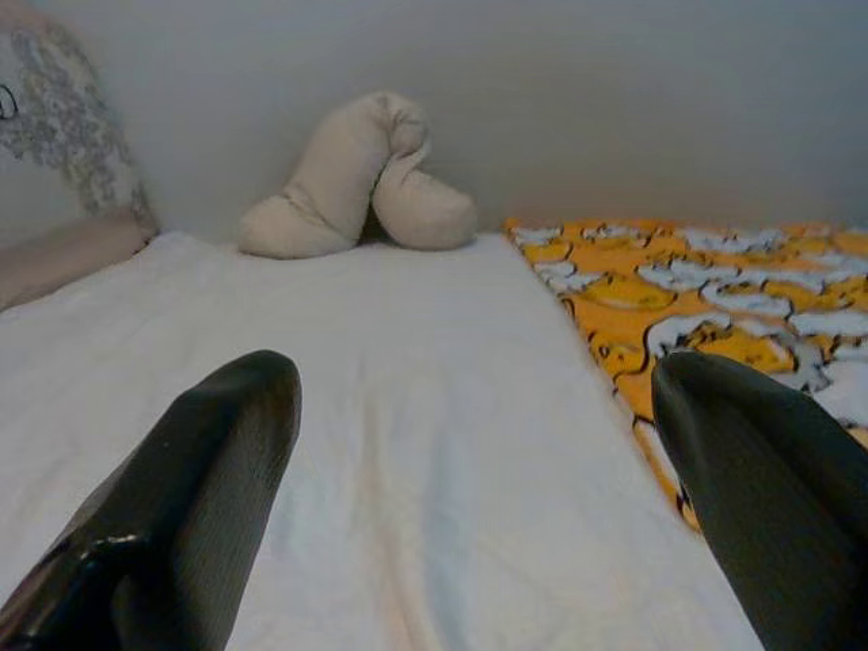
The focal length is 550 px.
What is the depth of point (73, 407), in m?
0.509
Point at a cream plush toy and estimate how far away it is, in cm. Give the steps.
Position in the image: (356, 178)
Endpoints: (349, 104), (358, 239)
Apparent size = √((358 - 349)² + (239 - 104)²) = 135 px
Real size ≈ 25.3 cm
Distance = focal length · real size / apparent size = 550 · 25.3 / 135 = 103.1 cm
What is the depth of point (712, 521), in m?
0.085
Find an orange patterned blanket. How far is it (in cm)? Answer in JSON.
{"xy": [705, 290], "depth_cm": 76.2}
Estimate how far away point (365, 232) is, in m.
1.113
